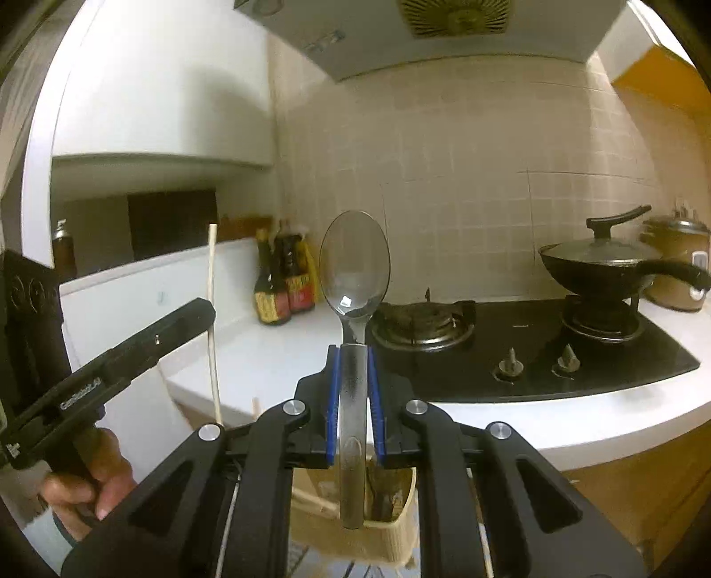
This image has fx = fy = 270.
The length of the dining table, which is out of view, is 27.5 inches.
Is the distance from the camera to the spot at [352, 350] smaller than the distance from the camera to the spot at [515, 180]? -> yes
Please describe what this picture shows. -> The picture shows a black gripper in a kitchen, with a white counter, a stove, a lidded pan and several bottles in the background.
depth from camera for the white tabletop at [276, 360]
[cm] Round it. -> 53 centimeters
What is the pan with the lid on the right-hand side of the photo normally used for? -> It is normally used for cooking food over heat.
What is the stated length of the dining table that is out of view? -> The stated length of the dining table is 27.5 inches.
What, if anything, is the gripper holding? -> A metal spoon
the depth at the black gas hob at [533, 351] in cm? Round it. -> 38 centimeters
